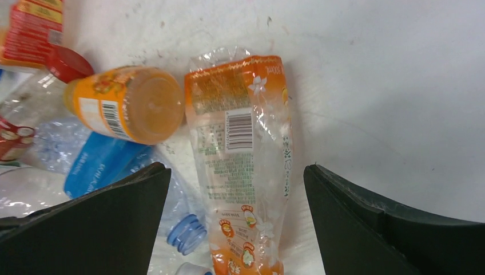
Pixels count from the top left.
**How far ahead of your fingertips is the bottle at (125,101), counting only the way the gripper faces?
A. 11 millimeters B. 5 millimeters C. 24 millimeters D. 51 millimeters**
D.

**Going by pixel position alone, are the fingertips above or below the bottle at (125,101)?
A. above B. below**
B.

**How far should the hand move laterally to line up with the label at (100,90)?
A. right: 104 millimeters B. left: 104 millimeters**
B.

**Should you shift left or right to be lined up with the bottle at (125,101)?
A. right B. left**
B.

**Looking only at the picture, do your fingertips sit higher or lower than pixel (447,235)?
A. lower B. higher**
B.

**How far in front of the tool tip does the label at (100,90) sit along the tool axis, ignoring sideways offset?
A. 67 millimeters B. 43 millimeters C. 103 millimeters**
A.

